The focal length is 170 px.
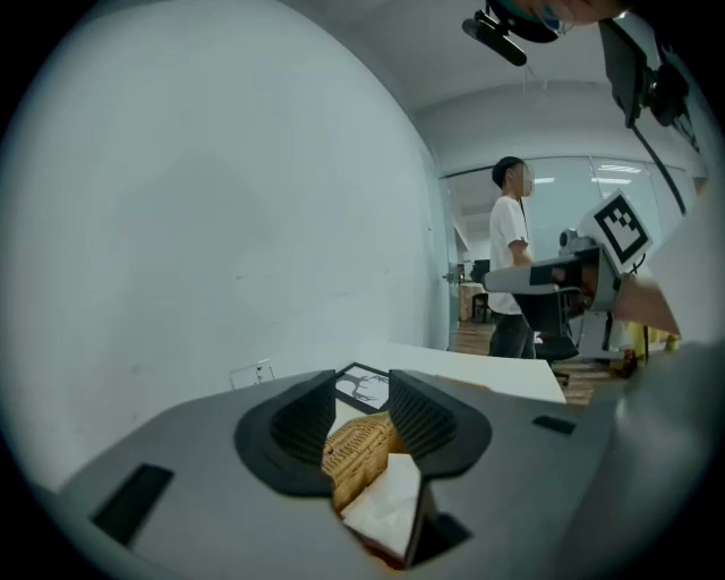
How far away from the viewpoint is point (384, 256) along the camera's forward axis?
0.671 meters

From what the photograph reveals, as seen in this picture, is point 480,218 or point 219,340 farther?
point 480,218

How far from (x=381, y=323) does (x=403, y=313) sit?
0.205 meters

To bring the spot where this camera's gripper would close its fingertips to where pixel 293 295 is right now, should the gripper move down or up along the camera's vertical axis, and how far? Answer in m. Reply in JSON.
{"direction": "up", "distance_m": 0.036}

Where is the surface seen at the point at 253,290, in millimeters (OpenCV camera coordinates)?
(-206, 6, 295)

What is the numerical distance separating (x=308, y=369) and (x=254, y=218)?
365 mm

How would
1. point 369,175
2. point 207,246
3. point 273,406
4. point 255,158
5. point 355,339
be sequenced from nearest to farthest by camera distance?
point 273,406, point 207,246, point 255,158, point 355,339, point 369,175

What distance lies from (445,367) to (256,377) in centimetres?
48.9

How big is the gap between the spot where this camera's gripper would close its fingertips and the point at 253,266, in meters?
0.298

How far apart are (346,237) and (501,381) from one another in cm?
58.5

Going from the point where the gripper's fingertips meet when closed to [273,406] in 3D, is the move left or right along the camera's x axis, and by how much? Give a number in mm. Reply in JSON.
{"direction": "left", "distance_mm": 46}

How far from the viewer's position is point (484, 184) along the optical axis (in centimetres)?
269.5

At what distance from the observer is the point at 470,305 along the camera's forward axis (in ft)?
8.319

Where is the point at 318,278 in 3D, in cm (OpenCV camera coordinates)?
(-10.6, -2.3, 42.1)

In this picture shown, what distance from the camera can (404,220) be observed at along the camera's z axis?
836mm

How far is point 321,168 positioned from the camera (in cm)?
41.3

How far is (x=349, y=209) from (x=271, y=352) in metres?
0.454

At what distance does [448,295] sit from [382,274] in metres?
0.820

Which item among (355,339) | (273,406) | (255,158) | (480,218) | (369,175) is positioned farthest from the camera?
(480,218)

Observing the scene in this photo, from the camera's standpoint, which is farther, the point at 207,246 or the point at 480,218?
the point at 480,218

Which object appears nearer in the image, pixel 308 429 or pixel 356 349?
pixel 308 429

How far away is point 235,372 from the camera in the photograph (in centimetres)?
25.7

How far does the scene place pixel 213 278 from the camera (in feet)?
0.780

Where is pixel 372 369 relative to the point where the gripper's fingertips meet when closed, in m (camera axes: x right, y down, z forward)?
(0.025, 0.188, 0.357)

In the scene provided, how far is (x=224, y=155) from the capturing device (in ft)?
0.737

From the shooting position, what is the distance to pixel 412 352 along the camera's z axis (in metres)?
0.568

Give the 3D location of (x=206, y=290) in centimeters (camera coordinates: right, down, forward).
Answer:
(-25.9, 0.6, 22.9)
